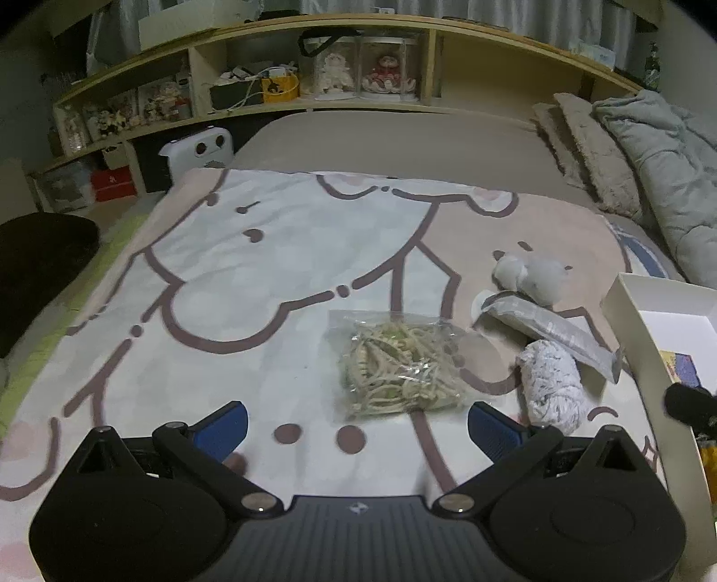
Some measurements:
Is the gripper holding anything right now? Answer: No, its jaws are open and nothing is held between them.
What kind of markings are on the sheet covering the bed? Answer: It has thick brownish-mauve curved lines and dots on white and pale pink areas.
Work out how far the pale cartoon-print blanket seen at 278,250 is from the camera's viewpoint. (Unit: cm) Answer: 34.6 centimeters
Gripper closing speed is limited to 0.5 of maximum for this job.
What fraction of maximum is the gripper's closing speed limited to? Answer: 0.5 of maximum
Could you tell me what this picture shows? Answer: An open black gripper with blue pads hovers over a bed with a patterned sheet, where a clear plastic bag and several pale items lie, with a wooden shelf of dolls and odds and ends behind.
